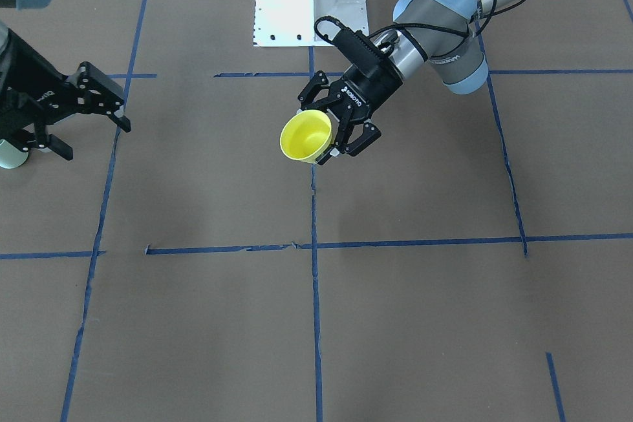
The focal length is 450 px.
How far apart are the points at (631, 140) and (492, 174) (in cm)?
33.0
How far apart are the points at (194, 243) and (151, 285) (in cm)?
10.2
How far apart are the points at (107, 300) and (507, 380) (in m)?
0.70
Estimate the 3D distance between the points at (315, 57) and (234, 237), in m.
0.46
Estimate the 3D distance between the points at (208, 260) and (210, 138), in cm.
25.8
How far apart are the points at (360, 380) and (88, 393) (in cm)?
44.1
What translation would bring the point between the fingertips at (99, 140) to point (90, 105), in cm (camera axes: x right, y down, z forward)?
2.4, -3.6, -6.4
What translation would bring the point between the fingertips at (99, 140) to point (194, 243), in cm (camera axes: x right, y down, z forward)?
6.2, 16.7, 20.9
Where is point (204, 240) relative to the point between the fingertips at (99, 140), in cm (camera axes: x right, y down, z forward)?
7.8, 16.0, 21.4
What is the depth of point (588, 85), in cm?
101.6
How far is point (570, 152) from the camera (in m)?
0.94
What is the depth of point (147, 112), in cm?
93.3
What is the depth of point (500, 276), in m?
0.82
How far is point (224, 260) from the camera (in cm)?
81.7
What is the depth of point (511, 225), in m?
0.87
